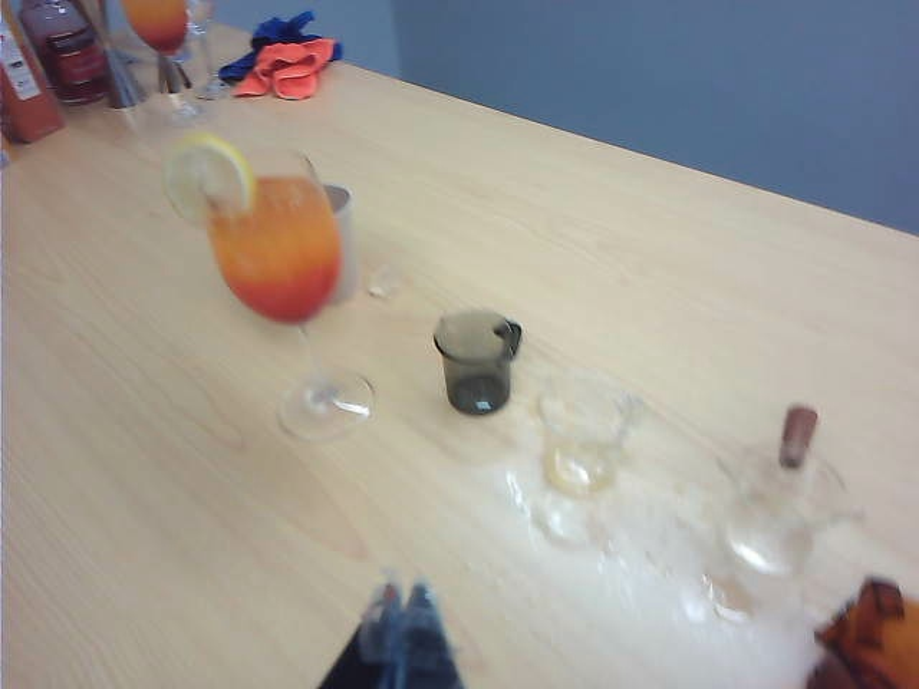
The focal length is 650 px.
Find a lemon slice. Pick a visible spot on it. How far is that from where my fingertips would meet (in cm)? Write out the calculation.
Where the fingertips would meet: pixel (406, 596), depth ≈ 9.6 cm
Lemon slice: pixel (208, 178), depth ≈ 38.0 cm
Ahead = object depth - fingertip depth = 38.0 - 9.6 = 28.4 cm
Right of the fingertips ≈ -14.1 cm
Down from the fingertips ≈ -13.2 cm
Straight-line distance = sqrt(ahead^2 + right^2 + down^2) = sqrt(28.4^2 + (-14.1)^2 + (-13.2)^2) = 34.3 cm
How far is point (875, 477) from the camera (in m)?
0.43
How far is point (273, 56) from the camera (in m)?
1.03
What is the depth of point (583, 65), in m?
1.95
